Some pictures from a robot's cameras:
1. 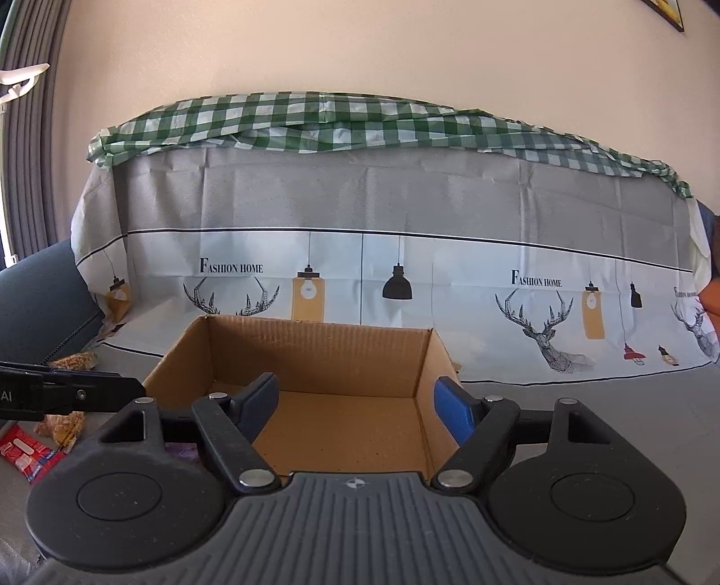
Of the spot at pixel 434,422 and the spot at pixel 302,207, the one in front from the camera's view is the spot at pixel 434,422.
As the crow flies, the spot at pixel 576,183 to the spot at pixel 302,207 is 61.5 cm.
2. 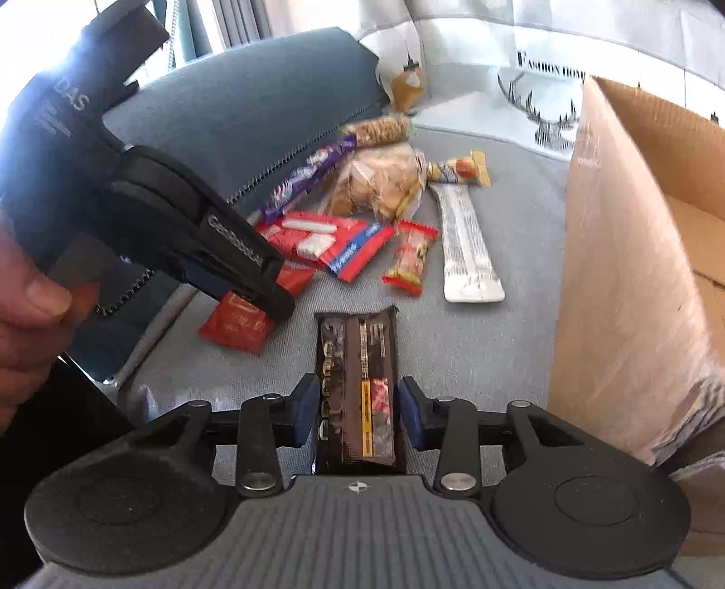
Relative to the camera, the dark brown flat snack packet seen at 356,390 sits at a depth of 14.0 cm.
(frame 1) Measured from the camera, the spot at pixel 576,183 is 61.8 cm away.
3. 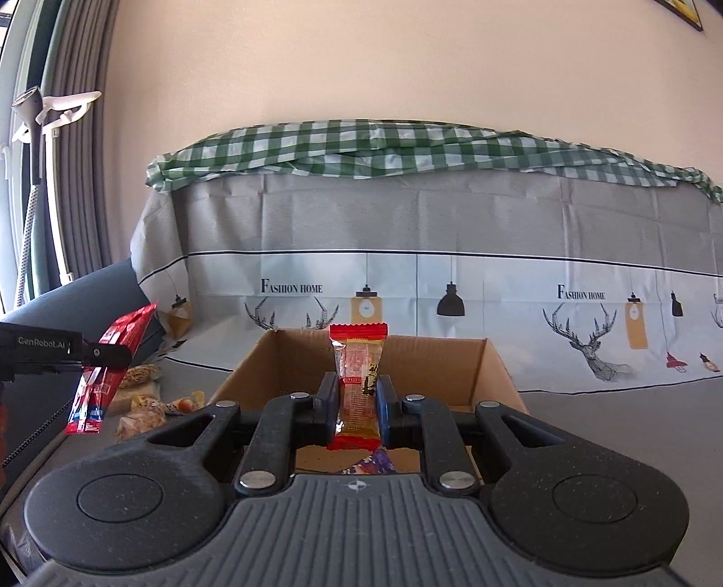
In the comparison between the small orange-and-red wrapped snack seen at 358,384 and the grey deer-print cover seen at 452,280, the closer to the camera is the small orange-and-red wrapped snack.
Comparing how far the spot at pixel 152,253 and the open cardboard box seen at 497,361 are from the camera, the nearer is the open cardboard box seen at 497,361.
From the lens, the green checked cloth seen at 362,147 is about 62.8 cm away.
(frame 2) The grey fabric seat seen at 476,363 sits 18.5 cm from the camera.
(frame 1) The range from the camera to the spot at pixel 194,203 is 58.9 cm.
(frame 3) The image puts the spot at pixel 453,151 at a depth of 61.9 cm.
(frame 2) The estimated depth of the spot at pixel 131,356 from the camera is 21.2 cm.
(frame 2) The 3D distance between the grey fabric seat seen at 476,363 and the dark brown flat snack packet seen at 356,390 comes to 8.2 cm.
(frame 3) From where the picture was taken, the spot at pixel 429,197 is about 64.2 cm away.
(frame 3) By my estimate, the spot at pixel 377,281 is 66.2 cm from the camera.
